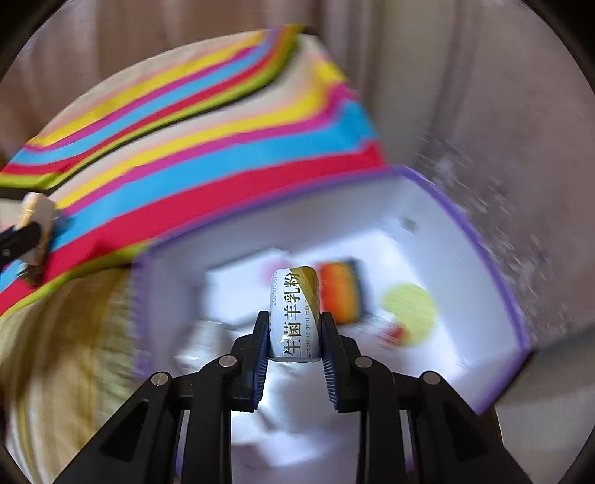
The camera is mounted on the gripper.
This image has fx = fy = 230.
So how far away from us is the point at (479, 314) in this picture?
A: 0.041 m B: 0.182 m C: 0.086 m

B

Checking: how far is the point at (315, 294) from my camera right now?
A: 0.027 m B: 0.053 m C: 0.207 m D: 0.105 m

D

Depth estimate for the point at (271, 93), please.
A: 0.195 m B: 0.113 m C: 0.065 m D: 0.338 m

D

Give me the range from the camera to the point at (233, 247).
A: 0.230 m B: 0.142 m

A

how far away is the point at (368, 67) from the point at (233, 247)
A: 1.211 m B: 0.614 m C: 0.312 m

B

What depth does the camera see the point at (474, 151) at?
A: 0.248 m B: 0.539 m

B

Estimate the distance between the camera and the point at (368, 67).
A: 0.444 m B: 0.316 m

A

